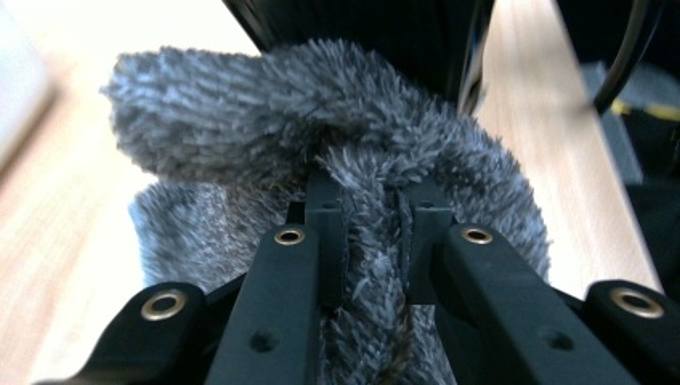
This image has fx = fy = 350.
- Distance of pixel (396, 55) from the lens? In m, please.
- About 0.095m.
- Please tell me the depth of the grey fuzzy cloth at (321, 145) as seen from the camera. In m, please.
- About 0.100m.
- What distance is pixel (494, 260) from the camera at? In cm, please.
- About 6.8cm.
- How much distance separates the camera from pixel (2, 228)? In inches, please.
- About 6.7in.
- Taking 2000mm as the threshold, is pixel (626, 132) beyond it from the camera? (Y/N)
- N.
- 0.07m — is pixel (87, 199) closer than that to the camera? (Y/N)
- N.
